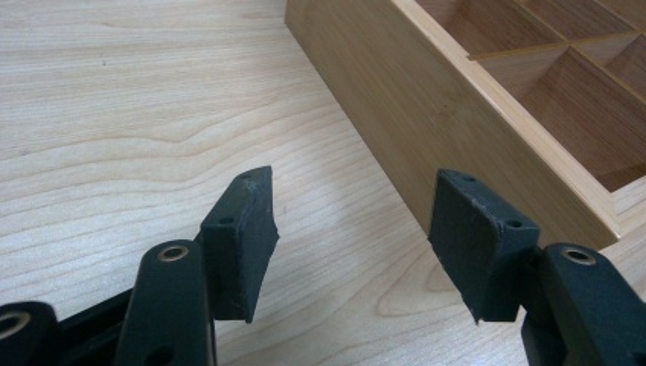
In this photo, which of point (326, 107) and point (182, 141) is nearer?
point (182, 141)

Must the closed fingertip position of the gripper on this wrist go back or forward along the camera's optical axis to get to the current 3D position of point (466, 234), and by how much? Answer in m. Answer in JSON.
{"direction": "back", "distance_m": 0.031}

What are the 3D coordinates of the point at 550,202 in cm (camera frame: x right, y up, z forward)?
(7.4, -0.6, 10.7)

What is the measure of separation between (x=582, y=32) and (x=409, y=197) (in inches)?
6.44

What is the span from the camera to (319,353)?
0.129m

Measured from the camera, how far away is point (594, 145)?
160 millimetres

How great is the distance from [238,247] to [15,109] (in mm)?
169

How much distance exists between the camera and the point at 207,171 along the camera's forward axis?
0.540 feet

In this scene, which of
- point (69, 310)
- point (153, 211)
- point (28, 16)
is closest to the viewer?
point (69, 310)

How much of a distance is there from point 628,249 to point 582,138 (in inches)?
3.16

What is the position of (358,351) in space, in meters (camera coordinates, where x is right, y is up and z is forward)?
(0.014, -0.067, 0.131)

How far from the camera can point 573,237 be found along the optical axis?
104 millimetres

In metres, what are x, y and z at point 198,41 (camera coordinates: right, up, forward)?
(-0.083, 0.094, 0.219)

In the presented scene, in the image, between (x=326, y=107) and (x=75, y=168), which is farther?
(x=326, y=107)

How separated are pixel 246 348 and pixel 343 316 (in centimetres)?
4.1

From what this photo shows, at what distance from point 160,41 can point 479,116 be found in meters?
0.196

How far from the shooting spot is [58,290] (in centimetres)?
12.3

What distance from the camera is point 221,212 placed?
76 mm

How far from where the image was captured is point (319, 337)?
5.18 inches

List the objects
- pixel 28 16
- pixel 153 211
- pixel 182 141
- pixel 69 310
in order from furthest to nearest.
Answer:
pixel 28 16, pixel 182 141, pixel 153 211, pixel 69 310

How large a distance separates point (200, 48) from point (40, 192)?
0.413ft

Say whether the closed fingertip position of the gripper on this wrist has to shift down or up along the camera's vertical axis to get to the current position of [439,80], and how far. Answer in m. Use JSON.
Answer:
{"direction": "up", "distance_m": 0.050}

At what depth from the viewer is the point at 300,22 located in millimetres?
228

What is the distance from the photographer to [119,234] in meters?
0.139

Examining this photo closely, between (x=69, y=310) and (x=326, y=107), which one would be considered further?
(x=326, y=107)

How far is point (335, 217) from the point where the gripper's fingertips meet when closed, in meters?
0.051

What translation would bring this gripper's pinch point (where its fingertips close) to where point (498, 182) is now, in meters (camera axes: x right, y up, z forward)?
(0.056, 0.008, 0.009)
